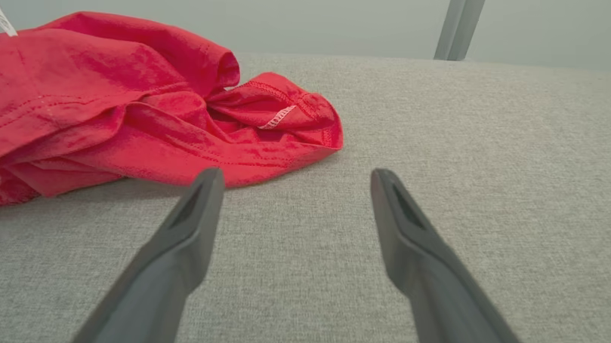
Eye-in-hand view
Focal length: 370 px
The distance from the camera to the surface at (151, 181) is 23.5 cm.
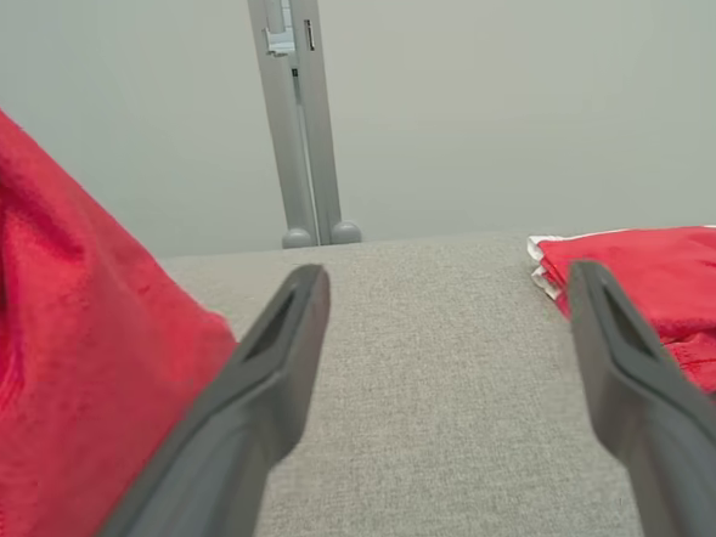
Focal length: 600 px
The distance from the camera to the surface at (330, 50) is 71.7 cm.
